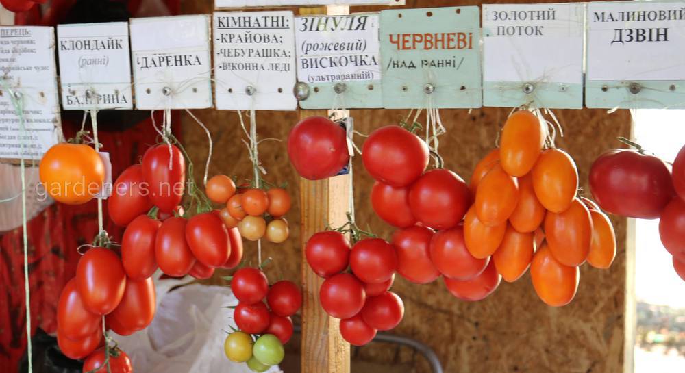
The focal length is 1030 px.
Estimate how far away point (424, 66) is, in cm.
105.4
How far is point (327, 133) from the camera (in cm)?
106.6
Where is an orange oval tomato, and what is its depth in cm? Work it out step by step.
Location: (570, 233)
Edge pixels: (567, 265), (573, 198)
Span in pixels = √((573 - 567)² + (265 - 198)²) = 67 px
Real span ≈ 6.4 cm
Distance = focal length × real span / span in pixels = 1030 × 6.4 / 67 = 98.4 cm
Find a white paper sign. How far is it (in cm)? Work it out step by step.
Location: (254, 60)
Edge pixels: (251, 12), (258, 109)
Span in pixels = √((258 - 251)² + (109 - 12)²) = 97 px
Real span ≈ 10.4 cm
Distance = focal length × real span / span in pixels = 1030 × 10.4 / 97 = 110.4 cm
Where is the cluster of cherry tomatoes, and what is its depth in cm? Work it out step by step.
Location: (357, 285)
Edge pixels: (328, 230), (380, 329)
Span in pixels = √((380 - 328)² + (329 - 230)²) = 112 px
Real span ≈ 11.9 cm
Distance = focal length × real span / span in pixels = 1030 × 11.9 / 112 = 109.4 cm
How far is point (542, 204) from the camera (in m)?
1.010
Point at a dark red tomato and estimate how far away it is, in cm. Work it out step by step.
Location: (631, 183)
Edge pixels: (590, 172), (673, 195)
Span in pixels = √((673 - 590)² + (195 - 172)²) = 86 px
Real span ≈ 8.3 cm
Distance = focal length × real span / span in pixels = 1030 × 8.3 / 86 = 99.4 cm
